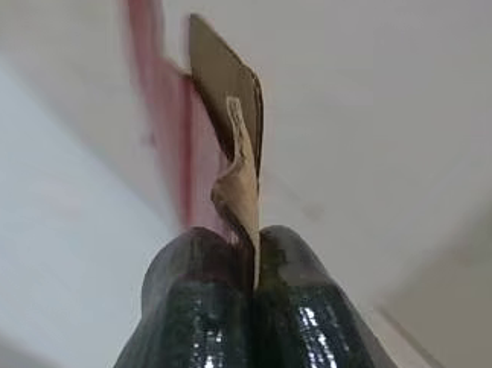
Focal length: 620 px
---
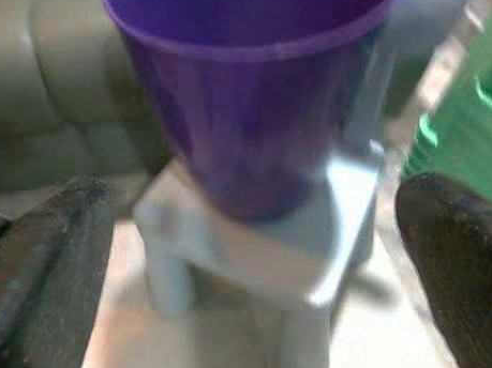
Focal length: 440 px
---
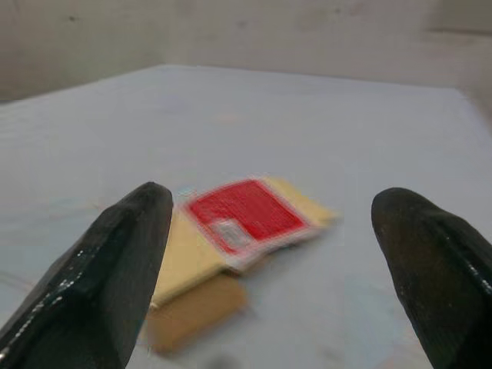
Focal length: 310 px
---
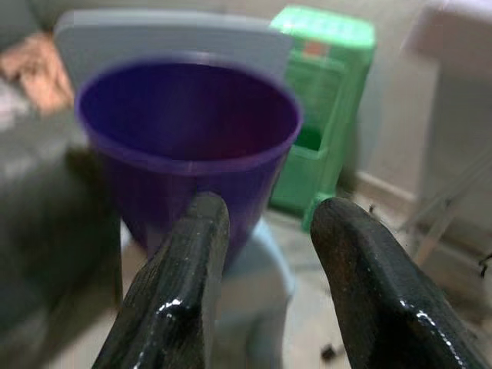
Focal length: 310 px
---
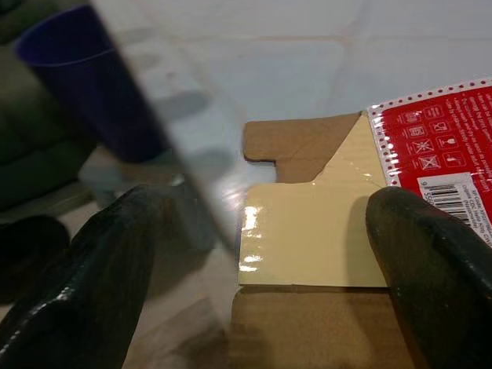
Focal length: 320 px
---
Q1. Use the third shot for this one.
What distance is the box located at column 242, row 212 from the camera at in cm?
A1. 25.6

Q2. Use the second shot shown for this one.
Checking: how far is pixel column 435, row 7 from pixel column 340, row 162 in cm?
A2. 24.4

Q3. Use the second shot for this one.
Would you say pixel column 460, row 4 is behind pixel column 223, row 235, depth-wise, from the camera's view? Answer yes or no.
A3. no

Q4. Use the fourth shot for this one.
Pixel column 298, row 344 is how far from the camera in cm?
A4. 79.6

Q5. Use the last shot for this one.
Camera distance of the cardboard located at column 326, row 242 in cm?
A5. 10.5

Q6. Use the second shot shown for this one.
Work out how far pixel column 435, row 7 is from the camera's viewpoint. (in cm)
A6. 48.2

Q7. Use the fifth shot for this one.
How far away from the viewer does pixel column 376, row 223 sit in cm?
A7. 9.8

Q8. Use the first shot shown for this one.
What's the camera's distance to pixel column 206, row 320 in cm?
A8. 6.5

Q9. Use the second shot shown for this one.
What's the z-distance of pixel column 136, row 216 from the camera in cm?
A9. 62.0

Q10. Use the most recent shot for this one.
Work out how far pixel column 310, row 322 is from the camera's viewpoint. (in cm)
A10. 9.1

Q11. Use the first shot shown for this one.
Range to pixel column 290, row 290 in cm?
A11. 7.3

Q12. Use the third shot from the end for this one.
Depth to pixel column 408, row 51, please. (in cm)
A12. 82.7

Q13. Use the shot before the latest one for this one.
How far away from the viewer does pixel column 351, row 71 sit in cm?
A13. 77.2

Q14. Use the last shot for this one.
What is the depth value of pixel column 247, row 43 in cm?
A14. 19.7

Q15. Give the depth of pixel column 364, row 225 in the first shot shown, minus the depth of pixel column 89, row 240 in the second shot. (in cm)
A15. 80.4

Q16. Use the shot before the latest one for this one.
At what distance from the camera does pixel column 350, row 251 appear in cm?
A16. 7.2

